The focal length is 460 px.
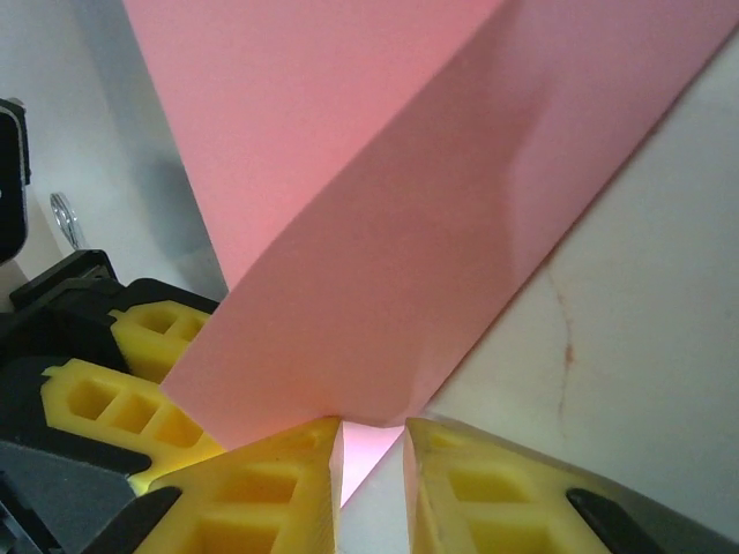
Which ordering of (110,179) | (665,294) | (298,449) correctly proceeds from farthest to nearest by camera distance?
(110,179)
(298,449)
(665,294)

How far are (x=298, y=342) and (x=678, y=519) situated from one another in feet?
0.21

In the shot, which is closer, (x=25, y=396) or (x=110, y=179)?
(x=25, y=396)

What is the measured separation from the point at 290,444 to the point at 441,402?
0.104ft

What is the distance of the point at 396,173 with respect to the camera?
0.07 m

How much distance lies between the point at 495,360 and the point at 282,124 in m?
0.06

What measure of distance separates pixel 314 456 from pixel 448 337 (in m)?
0.03

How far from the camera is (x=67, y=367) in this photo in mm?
115

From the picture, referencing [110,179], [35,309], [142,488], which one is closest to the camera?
[142,488]

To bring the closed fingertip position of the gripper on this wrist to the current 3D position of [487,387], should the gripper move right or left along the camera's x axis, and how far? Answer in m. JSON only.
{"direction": "right", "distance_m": 0.020}

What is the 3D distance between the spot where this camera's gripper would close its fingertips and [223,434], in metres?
0.04

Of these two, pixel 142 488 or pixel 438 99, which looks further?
pixel 142 488

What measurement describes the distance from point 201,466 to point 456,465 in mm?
40

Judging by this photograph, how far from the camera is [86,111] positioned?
23.4 cm

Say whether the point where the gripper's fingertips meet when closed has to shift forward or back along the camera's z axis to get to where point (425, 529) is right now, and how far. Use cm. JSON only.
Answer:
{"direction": "back", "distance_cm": 3.0}

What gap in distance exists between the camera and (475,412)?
3.36 inches

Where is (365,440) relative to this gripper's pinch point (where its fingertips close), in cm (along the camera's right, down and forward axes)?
(-0.2, 0.5, 1.3)

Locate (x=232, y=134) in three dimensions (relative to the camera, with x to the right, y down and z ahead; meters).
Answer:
(-0.032, -0.034, 0.108)

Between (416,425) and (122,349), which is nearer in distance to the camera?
(416,425)

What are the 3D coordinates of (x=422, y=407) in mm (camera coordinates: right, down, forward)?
(12, 28, 95)

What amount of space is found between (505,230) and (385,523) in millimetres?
108

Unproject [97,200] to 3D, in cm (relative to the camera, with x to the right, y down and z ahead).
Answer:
(-17.5, -5.0, 29.1)

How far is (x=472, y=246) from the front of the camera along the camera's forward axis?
2.65 inches

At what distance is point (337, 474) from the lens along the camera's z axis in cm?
8.7

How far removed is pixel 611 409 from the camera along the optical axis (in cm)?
6.3

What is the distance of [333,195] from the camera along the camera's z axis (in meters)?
0.07

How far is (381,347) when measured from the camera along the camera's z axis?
3.33 inches
